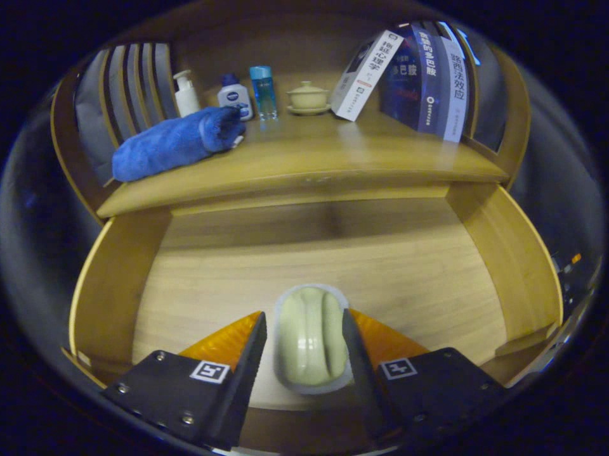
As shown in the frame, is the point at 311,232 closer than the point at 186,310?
No

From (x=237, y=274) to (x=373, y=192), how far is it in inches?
9.20

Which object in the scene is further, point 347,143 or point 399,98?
point 399,98

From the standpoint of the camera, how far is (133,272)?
0.198 metres

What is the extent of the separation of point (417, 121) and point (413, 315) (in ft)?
1.025

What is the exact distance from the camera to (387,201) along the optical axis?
30.8 centimetres

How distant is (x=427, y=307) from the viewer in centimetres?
17.9

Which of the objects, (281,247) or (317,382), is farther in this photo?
(281,247)

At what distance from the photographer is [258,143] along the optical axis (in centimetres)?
24.5

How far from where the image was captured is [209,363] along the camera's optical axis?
0.064 metres

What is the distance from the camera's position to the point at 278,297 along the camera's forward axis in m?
0.205

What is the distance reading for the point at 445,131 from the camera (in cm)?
22.9

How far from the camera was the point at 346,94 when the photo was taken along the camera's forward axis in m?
0.262

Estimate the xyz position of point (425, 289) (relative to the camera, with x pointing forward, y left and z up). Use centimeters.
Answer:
(19.5, -13.7, -7.8)

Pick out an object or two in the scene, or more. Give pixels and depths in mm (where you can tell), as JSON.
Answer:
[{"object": "blue towel", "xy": [174, 142], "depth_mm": 178}, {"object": "countertop", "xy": [339, 158], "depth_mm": 193}, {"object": "open drawer", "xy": [504, 253]}, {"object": "pale dish", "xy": [310, 339], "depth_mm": 119}]

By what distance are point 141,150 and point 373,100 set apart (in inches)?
18.00

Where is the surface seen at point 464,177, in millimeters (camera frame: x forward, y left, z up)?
(175, -179, 68)

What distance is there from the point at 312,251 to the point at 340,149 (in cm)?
14.0
